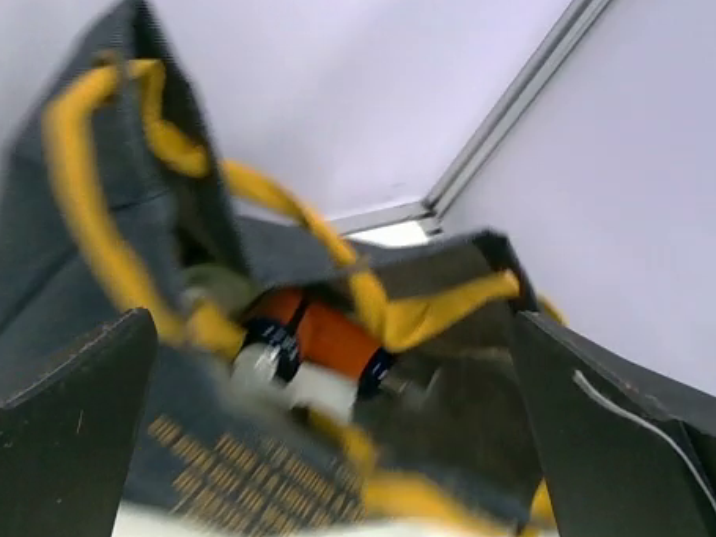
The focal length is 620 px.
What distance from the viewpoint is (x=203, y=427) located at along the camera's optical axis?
39.5 centimetres

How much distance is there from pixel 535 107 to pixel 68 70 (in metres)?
0.605

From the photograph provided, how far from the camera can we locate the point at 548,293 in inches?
32.08

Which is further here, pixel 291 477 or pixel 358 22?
pixel 358 22

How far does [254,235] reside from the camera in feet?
1.038

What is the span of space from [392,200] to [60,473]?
0.764m

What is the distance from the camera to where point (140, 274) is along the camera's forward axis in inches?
10.84

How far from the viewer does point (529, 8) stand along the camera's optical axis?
0.649 meters

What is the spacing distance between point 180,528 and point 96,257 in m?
0.301

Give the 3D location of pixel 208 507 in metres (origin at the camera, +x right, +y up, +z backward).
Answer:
(-0.110, -0.175, -0.450)

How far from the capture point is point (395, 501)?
32.7 centimetres

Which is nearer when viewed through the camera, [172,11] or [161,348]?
[161,348]

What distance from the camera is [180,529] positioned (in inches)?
18.86

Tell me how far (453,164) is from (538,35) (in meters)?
0.210

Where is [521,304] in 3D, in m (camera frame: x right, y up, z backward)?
(0.103, -0.023, -0.389)

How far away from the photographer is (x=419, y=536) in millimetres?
563

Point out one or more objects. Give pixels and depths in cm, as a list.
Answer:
- bag [225,474]: 42.3 cm
- orange bottle [340,337]: 54.5 cm

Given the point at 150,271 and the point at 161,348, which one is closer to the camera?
the point at 150,271
